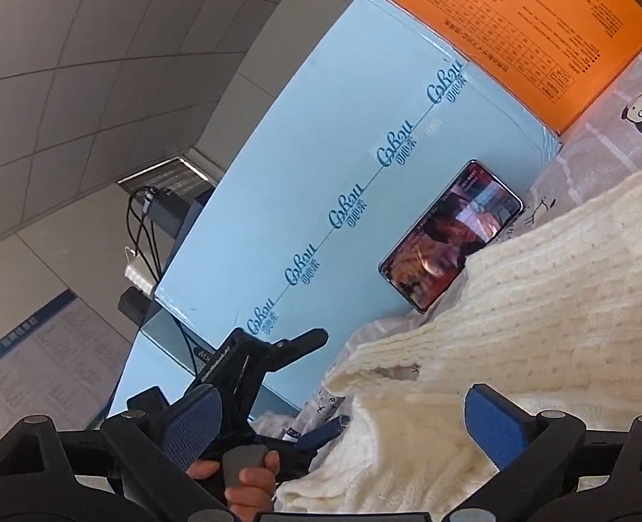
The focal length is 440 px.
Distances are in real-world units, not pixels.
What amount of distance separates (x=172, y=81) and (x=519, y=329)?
3.600 meters

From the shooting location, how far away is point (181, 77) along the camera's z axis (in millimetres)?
3318

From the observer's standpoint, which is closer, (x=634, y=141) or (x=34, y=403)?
(x=634, y=141)

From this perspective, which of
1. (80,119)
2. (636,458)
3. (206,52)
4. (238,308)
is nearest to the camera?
(636,458)

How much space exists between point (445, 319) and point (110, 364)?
2.488 metres

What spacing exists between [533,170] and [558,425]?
0.395m

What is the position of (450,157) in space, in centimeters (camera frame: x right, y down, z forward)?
(12.9, -10.5, 42.9)

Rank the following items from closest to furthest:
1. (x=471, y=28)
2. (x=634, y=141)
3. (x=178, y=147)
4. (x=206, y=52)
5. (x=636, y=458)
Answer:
(x=636, y=458) < (x=634, y=141) < (x=471, y=28) < (x=206, y=52) < (x=178, y=147)

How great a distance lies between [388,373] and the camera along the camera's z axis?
0.377 m

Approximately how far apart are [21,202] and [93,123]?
0.730m

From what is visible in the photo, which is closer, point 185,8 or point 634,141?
point 634,141

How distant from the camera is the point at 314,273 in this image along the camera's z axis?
0.493 metres

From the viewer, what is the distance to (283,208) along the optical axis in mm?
481

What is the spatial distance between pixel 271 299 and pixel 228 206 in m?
0.117

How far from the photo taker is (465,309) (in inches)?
11.92

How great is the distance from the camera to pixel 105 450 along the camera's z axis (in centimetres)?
7.3

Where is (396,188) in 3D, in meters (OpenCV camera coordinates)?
(0.077, -0.075, 0.449)

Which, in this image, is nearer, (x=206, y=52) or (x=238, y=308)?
(x=238, y=308)

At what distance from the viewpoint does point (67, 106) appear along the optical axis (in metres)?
2.298

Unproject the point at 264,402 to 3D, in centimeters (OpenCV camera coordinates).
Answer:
(-8.4, 20.5, 62.4)

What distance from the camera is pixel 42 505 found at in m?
0.051

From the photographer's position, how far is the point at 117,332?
2544mm

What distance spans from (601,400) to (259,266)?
412 millimetres
